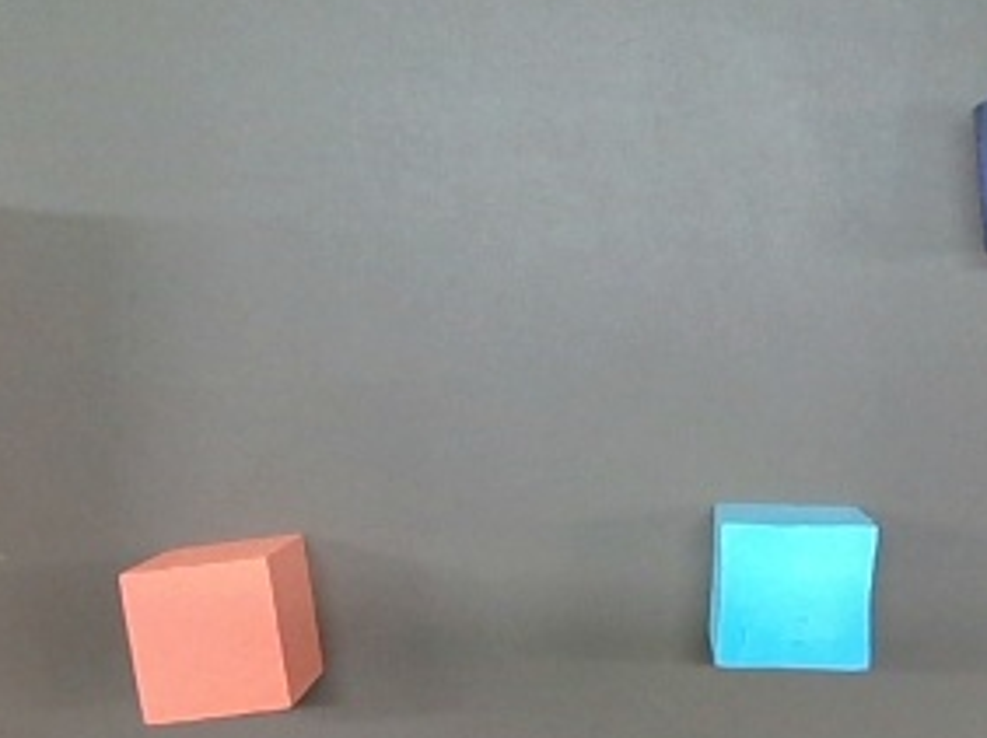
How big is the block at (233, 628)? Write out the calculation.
True size ≈ 7.5 cm
Edges: (132, 644), (315, 616)
Apparent size = √((315 − 132)² + (644 − 616)²) = 185 px
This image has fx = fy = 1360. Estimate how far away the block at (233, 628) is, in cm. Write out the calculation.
Depth = focal length × true size / apparent size = 1360 × 7.5 / 185 = 55.1 cm
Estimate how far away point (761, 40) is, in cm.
55.6
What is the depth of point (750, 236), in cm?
56.8
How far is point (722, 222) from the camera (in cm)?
56.8
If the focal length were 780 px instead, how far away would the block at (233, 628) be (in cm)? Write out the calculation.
Depth = focal length × true size / apparent size = 780 × 7.5 / 185 = 31.6 cm
